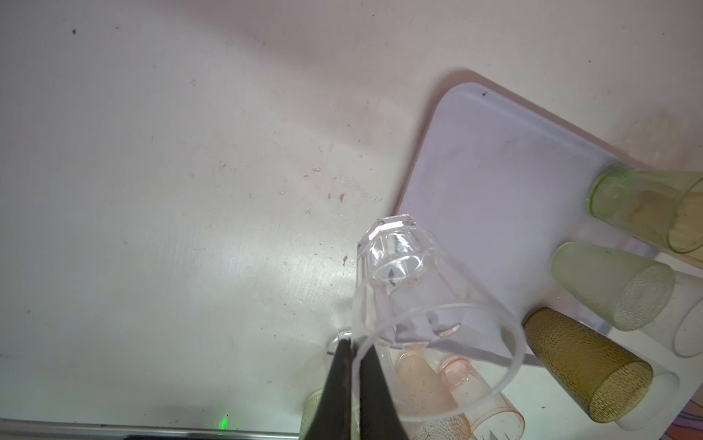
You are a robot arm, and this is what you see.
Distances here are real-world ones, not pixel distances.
The vector from the spot at pixel 95,348 to the spot at pixel 553,267 has a length of 507 mm.
From where the picture was taken, the spot at pixel 95,348 is about 237 mm away.
The depth of the spot at pixel 208,278 is 238 mm.
In camera coordinates, the spot at pixel 553,267 has a depth of 306 mm.
